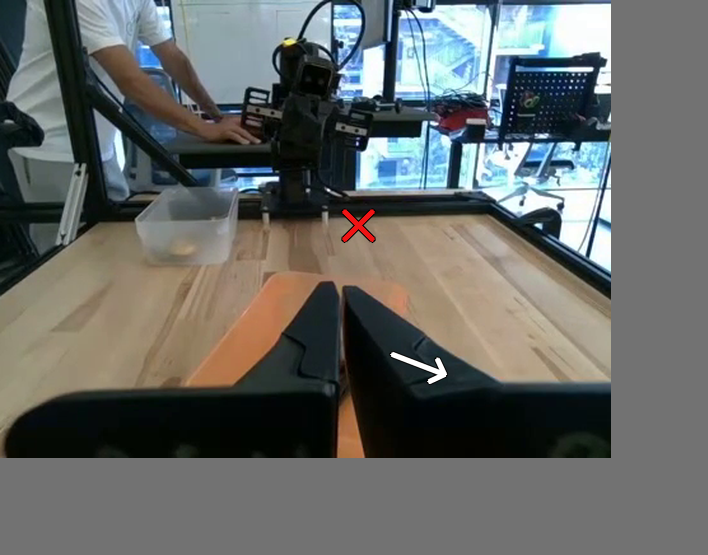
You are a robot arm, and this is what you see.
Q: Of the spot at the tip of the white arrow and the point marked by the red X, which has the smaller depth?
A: The spot at the tip of the white arrow.
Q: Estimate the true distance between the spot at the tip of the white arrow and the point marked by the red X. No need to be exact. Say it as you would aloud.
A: Sixty-six centimetres.
